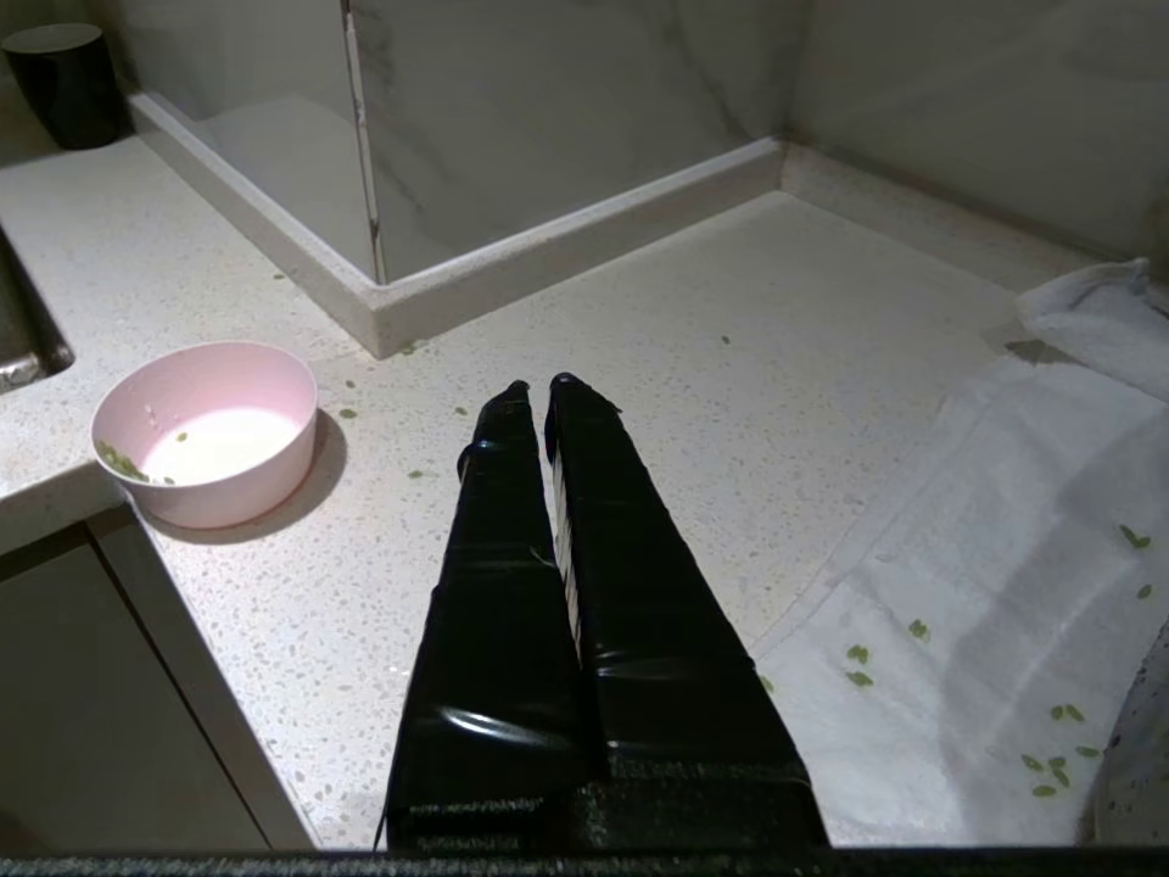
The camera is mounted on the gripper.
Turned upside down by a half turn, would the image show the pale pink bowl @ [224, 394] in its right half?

Yes

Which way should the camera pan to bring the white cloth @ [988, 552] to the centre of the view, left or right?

Right

